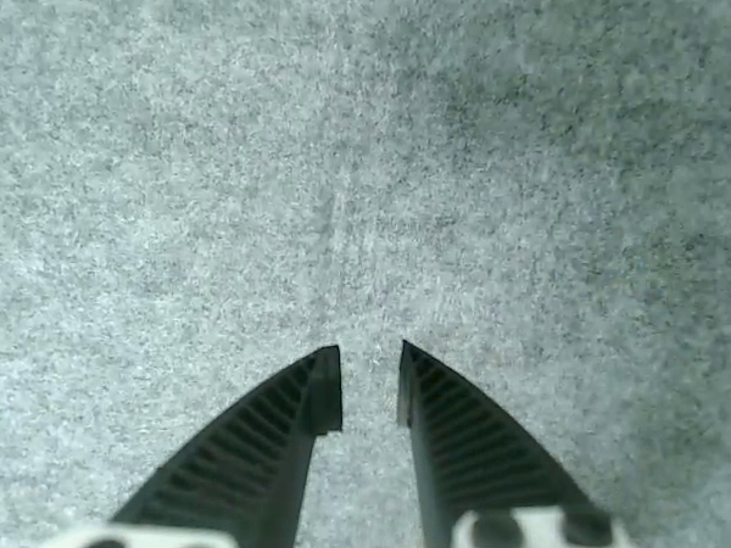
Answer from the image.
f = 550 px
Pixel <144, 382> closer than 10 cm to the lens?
no

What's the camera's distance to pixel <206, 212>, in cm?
approx. 19.9 cm

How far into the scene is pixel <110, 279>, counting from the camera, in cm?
approx. 20.8 cm

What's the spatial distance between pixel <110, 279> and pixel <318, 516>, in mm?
approx. 134 mm

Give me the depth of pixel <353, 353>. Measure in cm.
approx. 21.7 cm

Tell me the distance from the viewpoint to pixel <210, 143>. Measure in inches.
approx. 7.5 in

